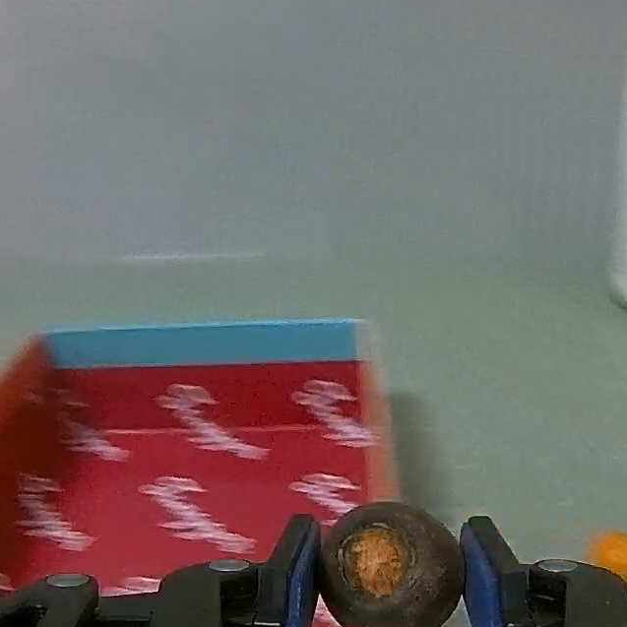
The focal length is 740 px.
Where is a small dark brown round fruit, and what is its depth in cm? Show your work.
Position in the image: (390, 568)
Edges: (338, 520), (441, 623)
Span in pixels = √((441 - 338)² + (623 - 520)²) = 146 px
True span ≈ 2.6 cm
Distance = focal length × true span / span in pixels = 740 × 2.6 / 146 = 13.2 cm
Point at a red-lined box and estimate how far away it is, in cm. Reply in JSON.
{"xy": [127, 457], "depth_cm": 32.8}
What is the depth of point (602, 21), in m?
0.48
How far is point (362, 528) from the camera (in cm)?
12.7
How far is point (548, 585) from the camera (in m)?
0.10
